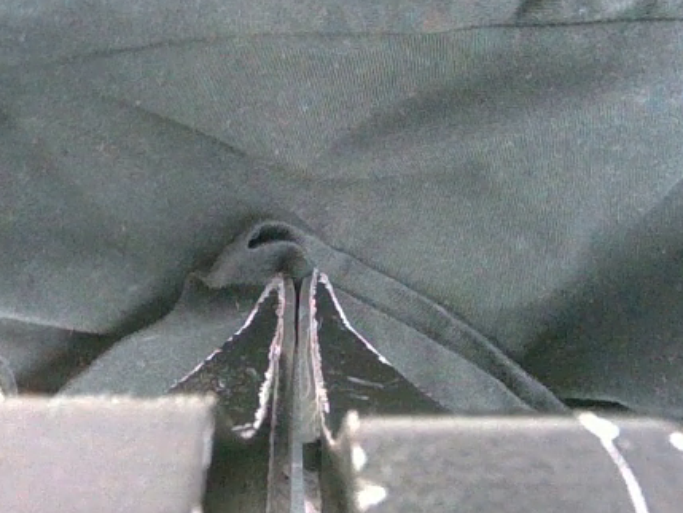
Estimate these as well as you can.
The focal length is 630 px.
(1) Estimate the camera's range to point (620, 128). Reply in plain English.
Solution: Depth: 13.1 centimeters.
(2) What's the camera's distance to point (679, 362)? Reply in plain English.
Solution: 15.3 centimeters, roughly.
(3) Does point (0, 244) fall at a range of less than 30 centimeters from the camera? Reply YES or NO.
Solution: YES
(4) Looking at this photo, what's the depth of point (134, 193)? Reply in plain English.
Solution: Around 13.4 centimeters.
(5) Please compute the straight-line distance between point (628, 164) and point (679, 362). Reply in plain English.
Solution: My estimate is 5.0 centimeters.
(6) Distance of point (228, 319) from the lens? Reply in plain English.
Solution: The camera is 14.4 centimeters from point (228, 319).
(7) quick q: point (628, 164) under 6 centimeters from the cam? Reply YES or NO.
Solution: NO
